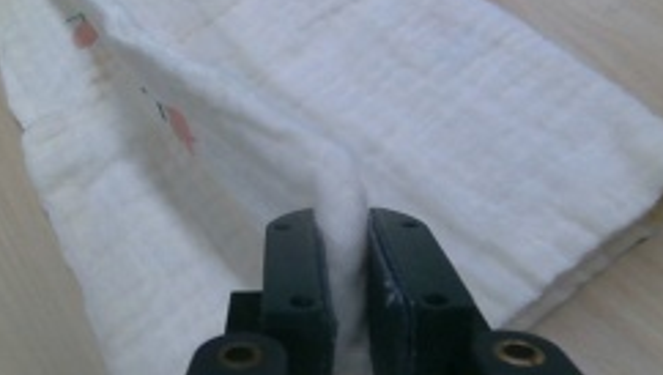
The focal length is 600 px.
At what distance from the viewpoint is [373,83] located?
173 mm

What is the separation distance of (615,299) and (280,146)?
0.083m

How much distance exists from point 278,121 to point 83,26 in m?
0.130

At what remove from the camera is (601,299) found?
0.443 ft

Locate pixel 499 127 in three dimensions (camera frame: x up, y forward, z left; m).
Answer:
(0.015, 0.155, -0.042)

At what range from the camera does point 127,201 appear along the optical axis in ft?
0.552

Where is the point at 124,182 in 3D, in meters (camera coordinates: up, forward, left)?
(0.002, 0.173, 0.061)

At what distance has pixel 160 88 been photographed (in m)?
0.170

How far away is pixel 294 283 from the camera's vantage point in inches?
3.19

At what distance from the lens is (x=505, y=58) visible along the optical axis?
170 mm

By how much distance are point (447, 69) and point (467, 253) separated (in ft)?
0.205

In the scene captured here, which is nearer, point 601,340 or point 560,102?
point 601,340

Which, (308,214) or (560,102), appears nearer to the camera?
(308,214)

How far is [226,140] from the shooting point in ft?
0.458

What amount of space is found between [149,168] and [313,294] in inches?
4.32

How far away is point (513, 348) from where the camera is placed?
72 millimetres

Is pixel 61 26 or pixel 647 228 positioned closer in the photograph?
pixel 647 228

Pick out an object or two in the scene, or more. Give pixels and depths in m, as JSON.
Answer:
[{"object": "cloth", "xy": [368, 102], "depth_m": 0.170}]
